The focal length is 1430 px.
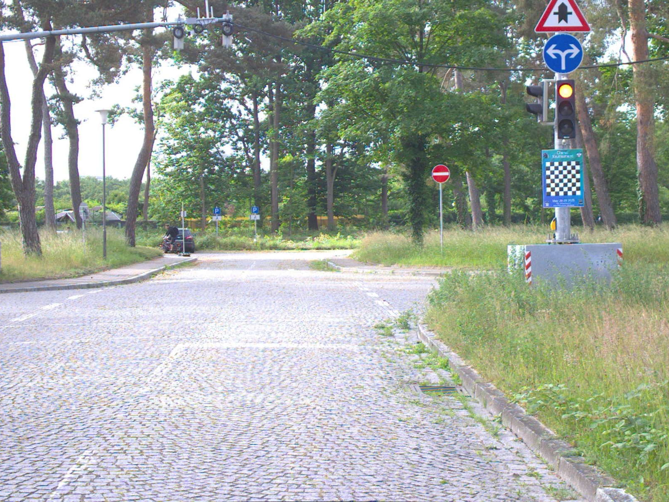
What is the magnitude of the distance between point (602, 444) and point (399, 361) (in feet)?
23.1

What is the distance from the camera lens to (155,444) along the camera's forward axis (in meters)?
9.79

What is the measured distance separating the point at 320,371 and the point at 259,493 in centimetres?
654

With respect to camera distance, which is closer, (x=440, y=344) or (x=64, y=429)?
(x=64, y=429)

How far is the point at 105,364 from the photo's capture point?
51.2 feet

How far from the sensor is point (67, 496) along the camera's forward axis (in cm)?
792

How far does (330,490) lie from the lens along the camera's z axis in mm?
8374

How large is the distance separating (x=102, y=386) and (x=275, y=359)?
9.95ft

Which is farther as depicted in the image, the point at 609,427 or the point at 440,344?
the point at 440,344

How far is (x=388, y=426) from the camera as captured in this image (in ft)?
36.2

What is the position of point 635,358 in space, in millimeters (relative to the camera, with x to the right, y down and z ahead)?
(2124, 752, 10138)

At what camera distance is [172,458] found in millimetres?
9271

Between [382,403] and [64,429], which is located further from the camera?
[382,403]

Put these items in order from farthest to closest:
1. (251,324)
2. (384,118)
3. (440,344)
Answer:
(384,118), (251,324), (440,344)

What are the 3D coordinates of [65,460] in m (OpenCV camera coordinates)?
(-1.72, 1.33, 9.13)

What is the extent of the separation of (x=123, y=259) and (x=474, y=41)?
48.7 ft

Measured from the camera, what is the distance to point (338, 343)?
18315 mm

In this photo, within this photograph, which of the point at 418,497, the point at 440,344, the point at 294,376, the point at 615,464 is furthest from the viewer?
the point at 440,344

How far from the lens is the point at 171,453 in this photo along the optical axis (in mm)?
9323

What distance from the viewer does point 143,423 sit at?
10701 millimetres

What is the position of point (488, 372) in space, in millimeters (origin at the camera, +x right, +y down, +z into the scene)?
(1540, 1204, 14356)

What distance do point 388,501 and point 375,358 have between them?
8.36m

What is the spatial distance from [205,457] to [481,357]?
6.35m
